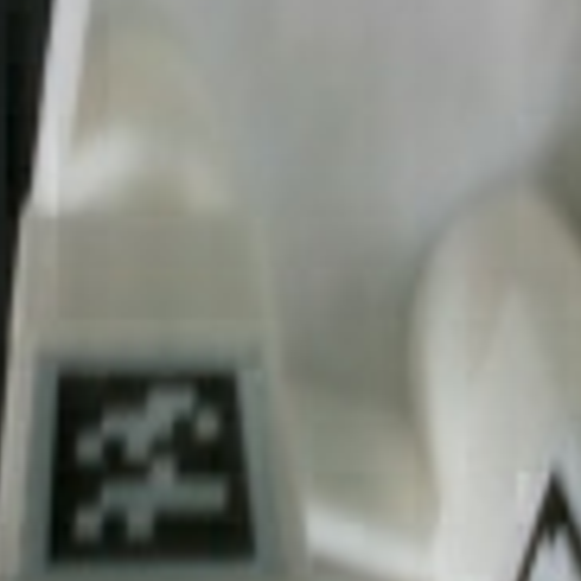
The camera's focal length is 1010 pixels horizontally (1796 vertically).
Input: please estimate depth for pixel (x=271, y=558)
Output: approximately 0.092 meters
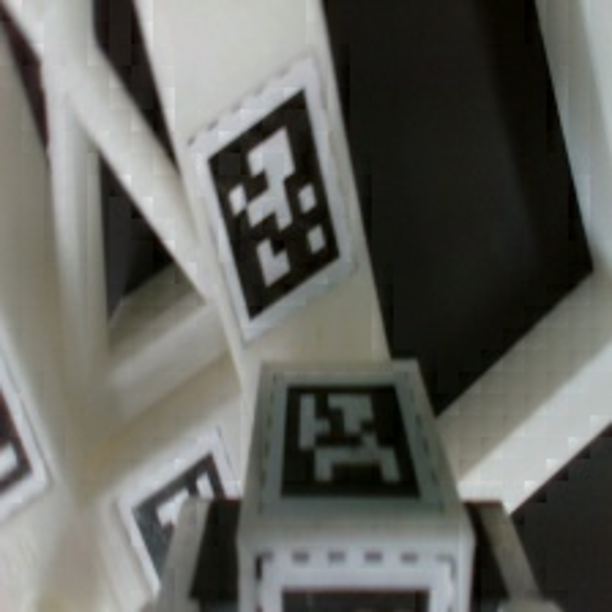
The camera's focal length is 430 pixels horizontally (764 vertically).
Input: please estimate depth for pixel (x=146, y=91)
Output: approximately 0.170 meters
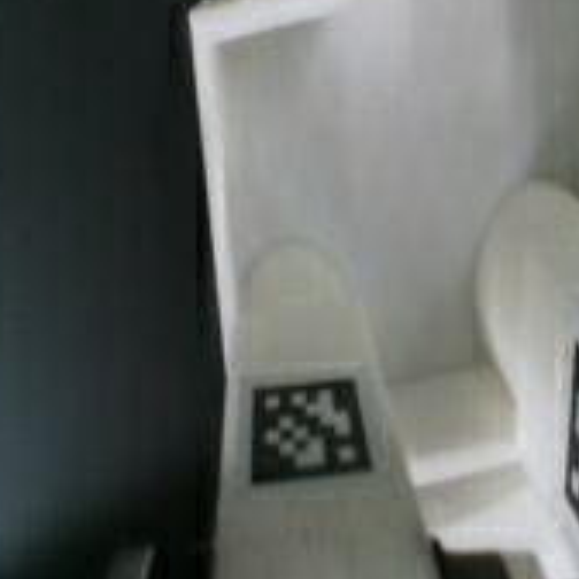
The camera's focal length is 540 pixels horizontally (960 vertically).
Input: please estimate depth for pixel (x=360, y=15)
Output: approximately 0.140 meters
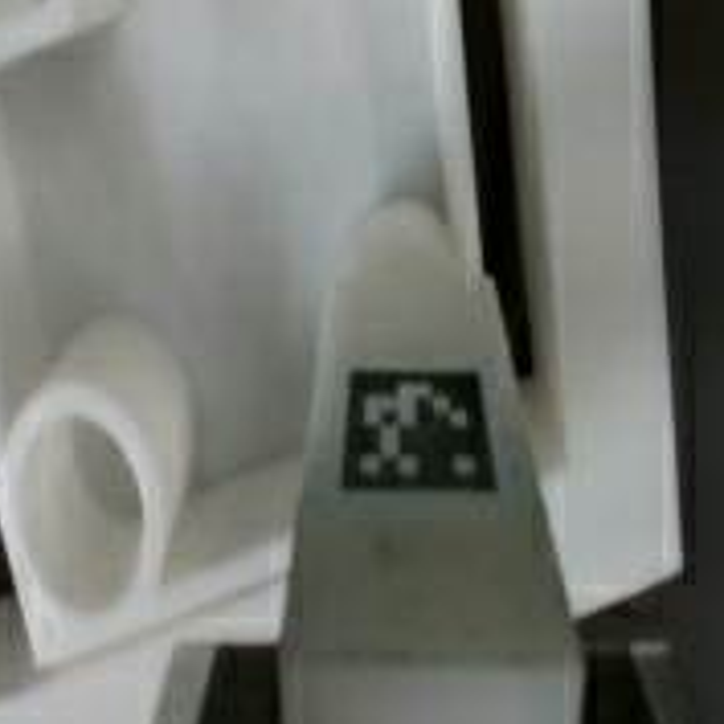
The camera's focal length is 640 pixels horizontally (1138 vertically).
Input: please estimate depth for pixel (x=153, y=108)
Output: approximately 0.143 meters
